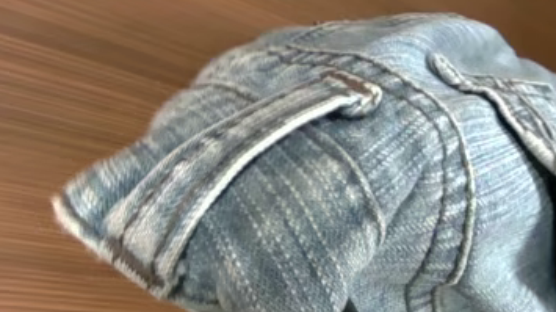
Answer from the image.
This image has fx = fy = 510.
The surface at (x=38, y=80) lies at roughly 9.5in from the camera.
From the camera's viewpoint, the farther of the surface at (x=234, y=264) and the surface at (x=33, y=88) is the surface at (x=33, y=88).
Measured from the camera, the surface at (x=64, y=273) is 9.2in away.
The surface at (x=357, y=14) is at a depth of 14.2in.
The surface at (x=64, y=273) lies at a distance from the surface at (x=155, y=257) of about 6.6in.
The depth of the surface at (x=273, y=204) is 3.3in.
The picture puts the surface at (x=155, y=257) at a depth of 3.4in.
